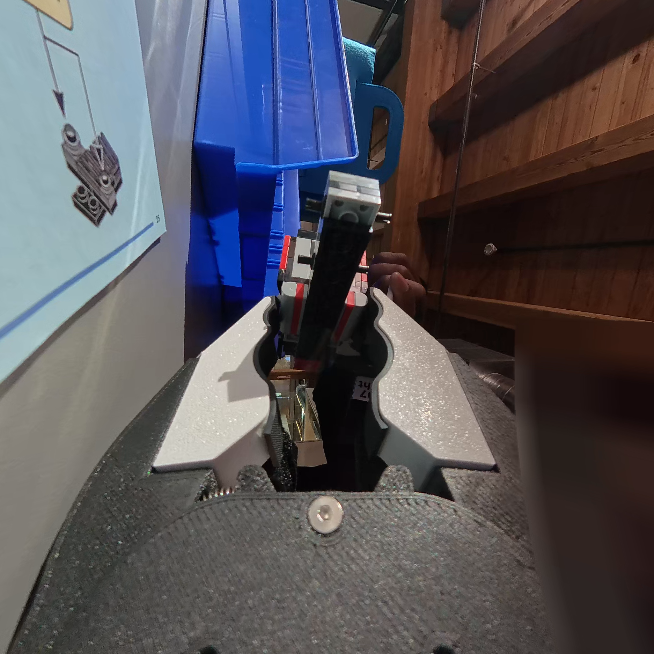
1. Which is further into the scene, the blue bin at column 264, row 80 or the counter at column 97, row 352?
As for the blue bin at column 264, row 80 and the counter at column 97, row 352, the farther away is the blue bin.
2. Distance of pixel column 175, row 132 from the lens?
In this image, the depth of pixel column 175, row 132 is roughly 0.134 m.
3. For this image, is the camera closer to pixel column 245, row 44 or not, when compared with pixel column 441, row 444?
No
